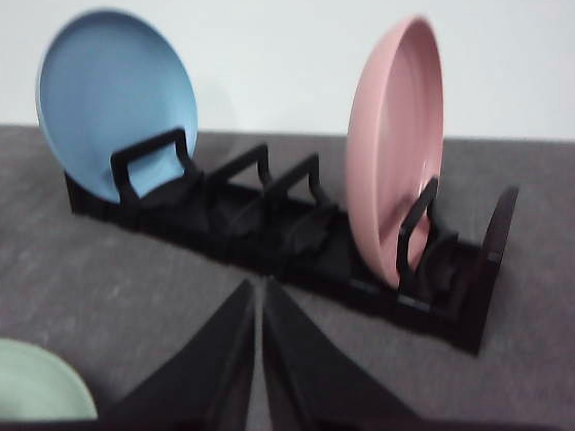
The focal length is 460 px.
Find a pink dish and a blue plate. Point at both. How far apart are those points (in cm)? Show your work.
Pink dish: pixel (395, 127), depth ≈ 38.7 cm
Blue plate: pixel (114, 83), depth ≈ 49.4 cm
Offset across the image ≈ 27.2 cm
Depth offset = 49.4 − 38.7 = 10.7 cm
Straight-line distance = √(offset across the image² + depth offset²) = √(27.2² + 10.7²) = 29.2 cm
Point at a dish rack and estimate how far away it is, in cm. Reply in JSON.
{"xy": [270, 232], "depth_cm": 38.2}
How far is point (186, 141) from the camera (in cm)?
54.6
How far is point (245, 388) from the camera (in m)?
0.098
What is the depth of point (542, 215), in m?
0.492
